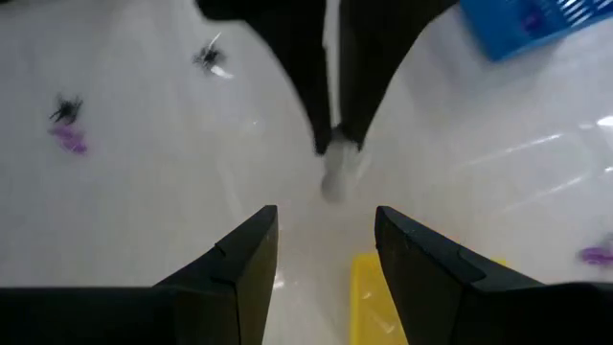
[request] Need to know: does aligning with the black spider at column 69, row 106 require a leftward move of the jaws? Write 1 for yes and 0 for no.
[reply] 1
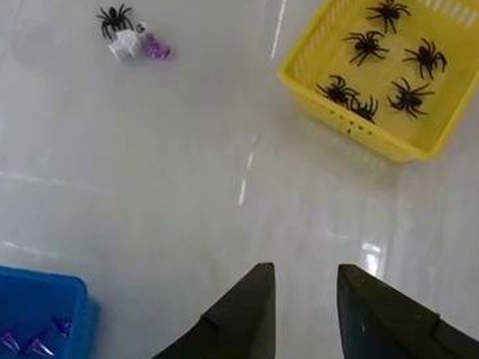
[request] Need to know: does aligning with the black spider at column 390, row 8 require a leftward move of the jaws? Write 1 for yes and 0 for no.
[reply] 0
